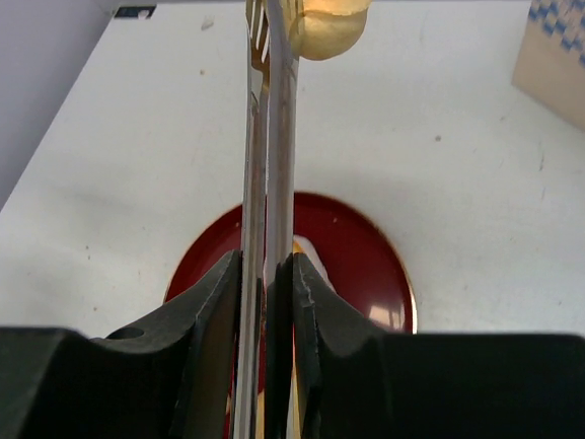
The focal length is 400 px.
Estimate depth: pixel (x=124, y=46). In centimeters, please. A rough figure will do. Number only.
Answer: 78
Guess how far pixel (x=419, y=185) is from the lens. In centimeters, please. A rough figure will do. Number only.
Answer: 47
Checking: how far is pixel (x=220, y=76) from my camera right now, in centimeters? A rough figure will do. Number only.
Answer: 65
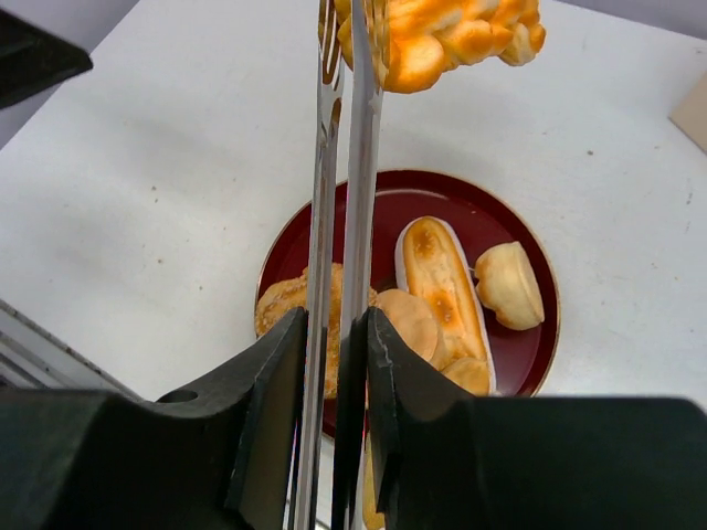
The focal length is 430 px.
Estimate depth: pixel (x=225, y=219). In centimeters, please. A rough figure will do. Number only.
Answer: 52
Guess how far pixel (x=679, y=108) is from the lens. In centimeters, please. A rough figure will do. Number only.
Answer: 49
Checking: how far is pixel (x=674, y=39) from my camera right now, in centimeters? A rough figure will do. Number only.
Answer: 54
